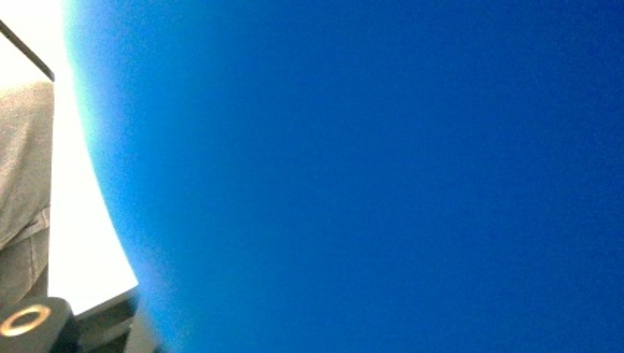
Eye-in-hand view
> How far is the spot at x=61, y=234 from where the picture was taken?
17.1 cm
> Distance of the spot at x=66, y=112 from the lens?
22.6 cm
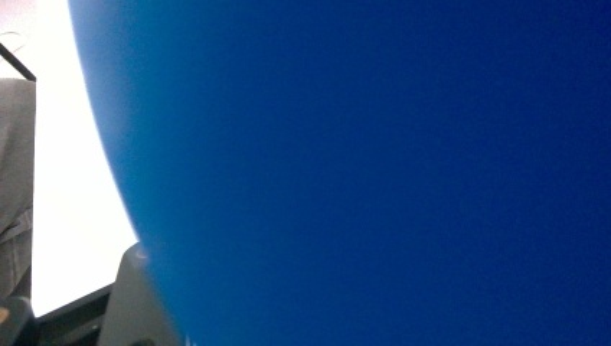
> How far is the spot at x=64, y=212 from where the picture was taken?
17.5 cm
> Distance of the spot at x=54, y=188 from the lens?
18.4 cm
